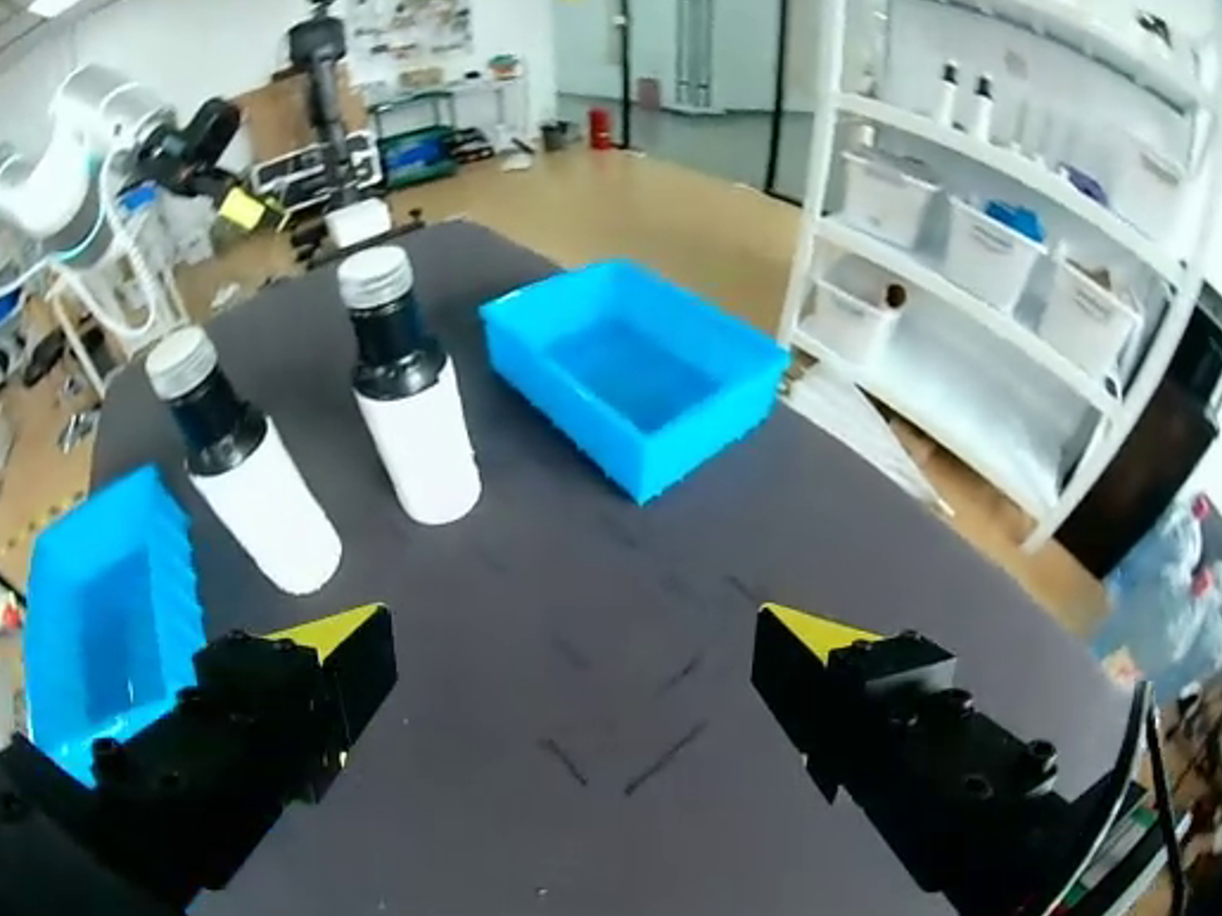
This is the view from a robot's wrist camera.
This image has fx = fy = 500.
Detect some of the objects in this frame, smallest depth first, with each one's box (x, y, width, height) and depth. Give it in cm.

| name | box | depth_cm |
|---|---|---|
| black and white bottle | [145, 325, 197, 271] | 22.2 |
| black and white bottle | [337, 244, 145, 280] | 26.9 |
| blue plastic bin | [482, 259, 308, 244] | 46.9 |
| white storage basket | [942, 197, 100, 116] | 91.3 |
| white storage basket | [842, 152, 98, 95] | 112.2 |
| white metal shelf | [819, 216, 301, 199] | 115.2 |
| white metal shelf | [793, 325, 268, 195] | 138.9 |
| white storage basket | [804, 259, 98, 109] | 138.9 |
| red fire extinguisher | [588, 107, 27, 43] | 387.0 |

